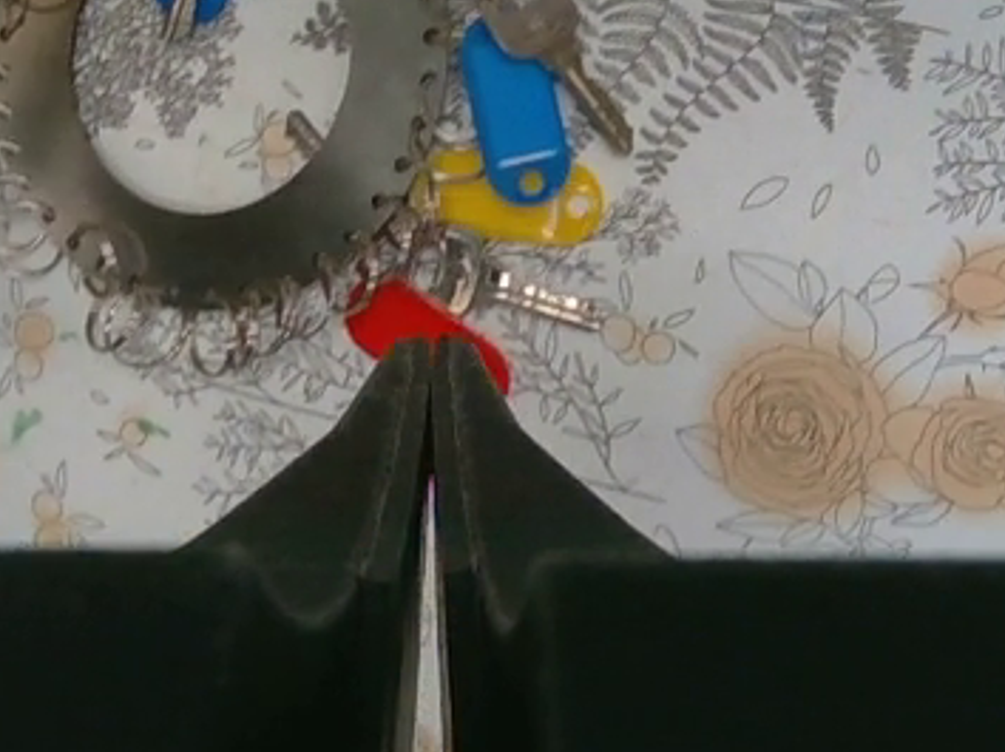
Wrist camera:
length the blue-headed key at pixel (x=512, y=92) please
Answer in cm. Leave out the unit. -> 4.0
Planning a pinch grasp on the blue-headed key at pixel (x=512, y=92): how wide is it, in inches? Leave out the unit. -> 0.8
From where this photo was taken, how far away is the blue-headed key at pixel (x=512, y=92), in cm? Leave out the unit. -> 27.7
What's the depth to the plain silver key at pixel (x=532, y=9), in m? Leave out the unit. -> 0.278
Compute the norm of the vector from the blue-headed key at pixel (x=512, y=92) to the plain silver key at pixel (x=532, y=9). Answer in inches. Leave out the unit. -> 0.8
